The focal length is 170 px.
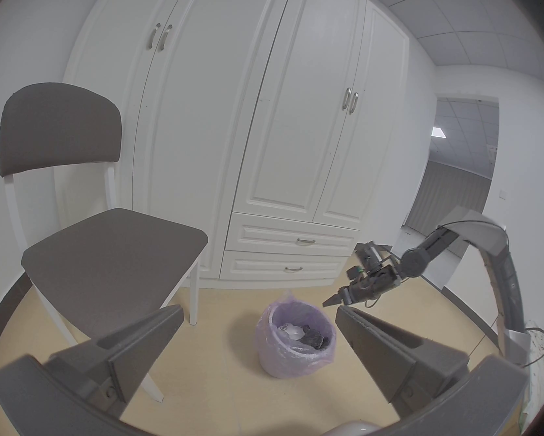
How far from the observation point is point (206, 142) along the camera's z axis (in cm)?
54.5

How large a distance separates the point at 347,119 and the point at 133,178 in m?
0.927

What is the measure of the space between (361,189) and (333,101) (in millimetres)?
474

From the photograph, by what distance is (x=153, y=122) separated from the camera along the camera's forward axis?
17.85 inches

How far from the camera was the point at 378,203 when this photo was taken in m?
1.726

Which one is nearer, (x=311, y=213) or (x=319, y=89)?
(x=319, y=89)

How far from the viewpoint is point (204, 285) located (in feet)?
2.575

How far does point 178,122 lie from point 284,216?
0.568 metres

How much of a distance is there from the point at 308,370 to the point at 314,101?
0.961 metres

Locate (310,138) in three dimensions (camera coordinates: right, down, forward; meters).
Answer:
(0.164, -0.333, 0.670)

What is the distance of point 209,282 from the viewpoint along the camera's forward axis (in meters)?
0.786

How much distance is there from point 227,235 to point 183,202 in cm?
23.3

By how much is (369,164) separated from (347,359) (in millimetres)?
968

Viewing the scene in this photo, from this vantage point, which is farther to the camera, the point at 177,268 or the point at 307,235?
the point at 307,235

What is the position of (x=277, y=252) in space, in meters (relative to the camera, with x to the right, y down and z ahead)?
(0.030, 0.175, 0.842)

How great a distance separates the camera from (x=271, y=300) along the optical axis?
2.846 feet

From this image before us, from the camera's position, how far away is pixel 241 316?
2.330ft

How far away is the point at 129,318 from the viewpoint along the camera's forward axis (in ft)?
0.544

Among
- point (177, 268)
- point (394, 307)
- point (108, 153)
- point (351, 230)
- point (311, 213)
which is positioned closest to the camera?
point (177, 268)

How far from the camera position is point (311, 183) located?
2.472 feet

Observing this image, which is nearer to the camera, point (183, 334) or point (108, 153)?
point (108, 153)

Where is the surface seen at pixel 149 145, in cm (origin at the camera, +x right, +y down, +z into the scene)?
(-42.1, -26.0, 47.7)

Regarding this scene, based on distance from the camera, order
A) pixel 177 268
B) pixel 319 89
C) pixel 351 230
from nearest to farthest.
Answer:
pixel 177 268, pixel 319 89, pixel 351 230
